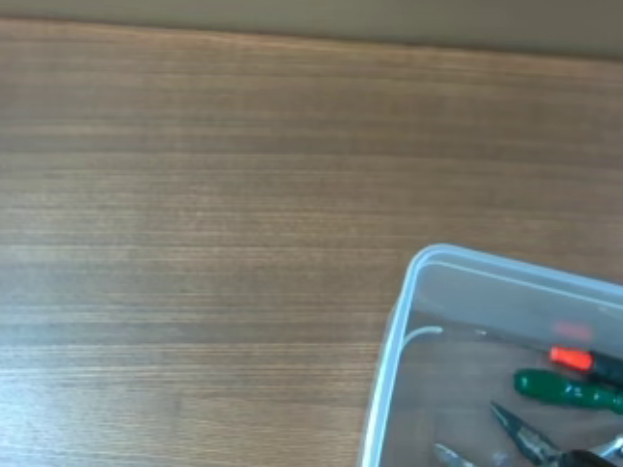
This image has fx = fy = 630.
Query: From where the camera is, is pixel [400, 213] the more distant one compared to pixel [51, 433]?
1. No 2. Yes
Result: 2. Yes
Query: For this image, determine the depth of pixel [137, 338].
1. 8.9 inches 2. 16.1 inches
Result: 2. 16.1 inches
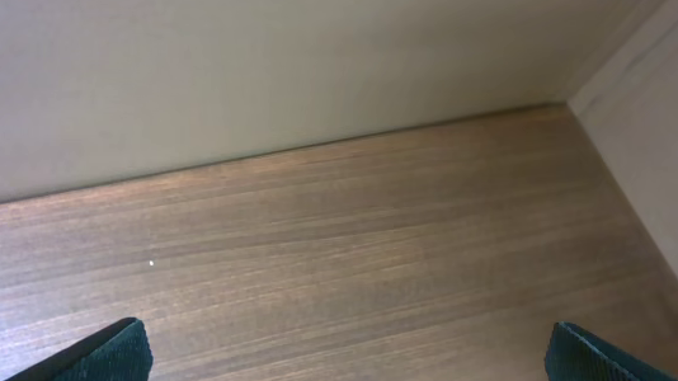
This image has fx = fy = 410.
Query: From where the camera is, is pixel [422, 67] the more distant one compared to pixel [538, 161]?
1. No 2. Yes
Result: 1. No
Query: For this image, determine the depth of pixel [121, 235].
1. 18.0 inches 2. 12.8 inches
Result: 1. 18.0 inches
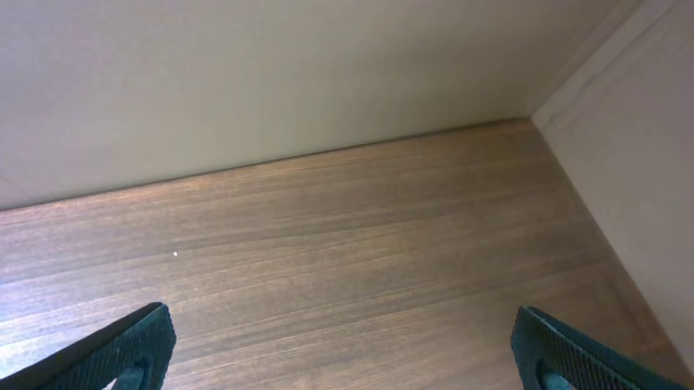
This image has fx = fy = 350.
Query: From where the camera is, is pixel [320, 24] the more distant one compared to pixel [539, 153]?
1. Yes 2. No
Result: 2. No
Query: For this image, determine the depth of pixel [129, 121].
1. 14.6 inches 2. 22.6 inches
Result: 1. 14.6 inches
